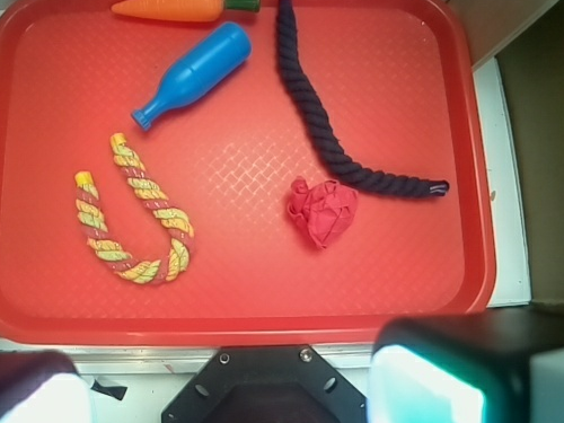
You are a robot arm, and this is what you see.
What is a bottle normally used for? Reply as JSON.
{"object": "bottle", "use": "holding liquids"}
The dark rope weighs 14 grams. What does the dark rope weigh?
14 grams
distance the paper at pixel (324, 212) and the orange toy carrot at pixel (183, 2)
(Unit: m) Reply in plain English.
It's about 0.213 m.
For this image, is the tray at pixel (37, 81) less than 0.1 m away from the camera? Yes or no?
no
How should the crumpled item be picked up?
Grip it gently around its middle so it isn't squashed further.
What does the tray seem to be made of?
The tray seems to be made of plastic.
